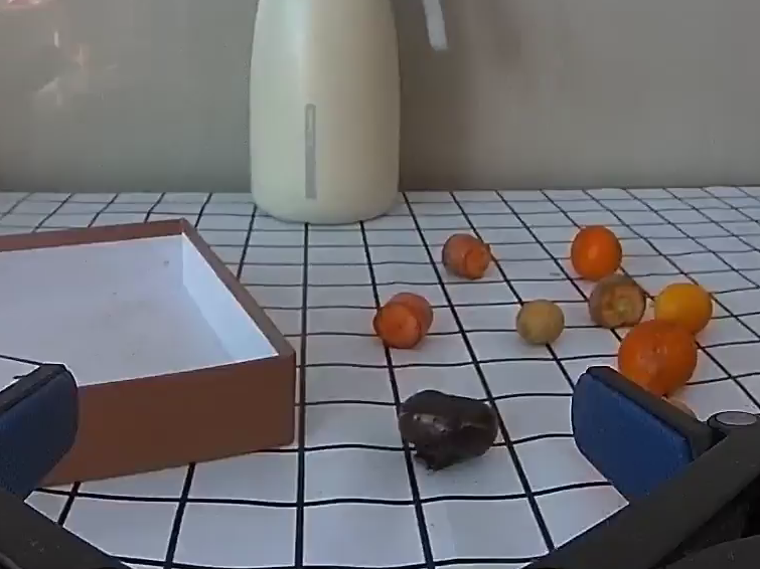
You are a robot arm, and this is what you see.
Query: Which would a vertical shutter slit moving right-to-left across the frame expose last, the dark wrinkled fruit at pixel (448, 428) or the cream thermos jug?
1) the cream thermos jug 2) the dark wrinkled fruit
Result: 1) the cream thermos jug
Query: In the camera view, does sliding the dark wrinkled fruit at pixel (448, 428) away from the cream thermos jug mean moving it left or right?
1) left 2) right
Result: 2) right
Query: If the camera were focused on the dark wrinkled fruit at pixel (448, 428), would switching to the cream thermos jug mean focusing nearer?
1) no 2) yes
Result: 1) no
